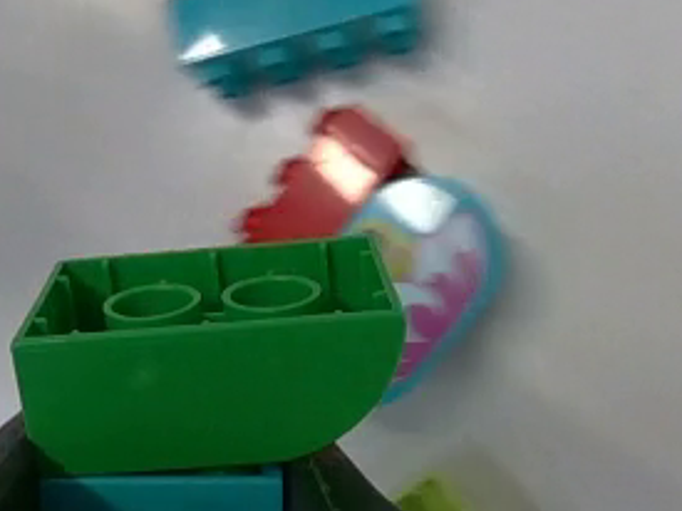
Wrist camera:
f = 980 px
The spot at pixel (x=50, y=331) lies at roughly 5.0 in from the camera.
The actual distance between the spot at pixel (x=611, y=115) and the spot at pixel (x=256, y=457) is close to 7.2 in.
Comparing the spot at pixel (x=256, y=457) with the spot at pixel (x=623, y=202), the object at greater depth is the spot at pixel (x=623, y=202).
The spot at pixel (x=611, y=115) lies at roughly 10.7 in from the camera.
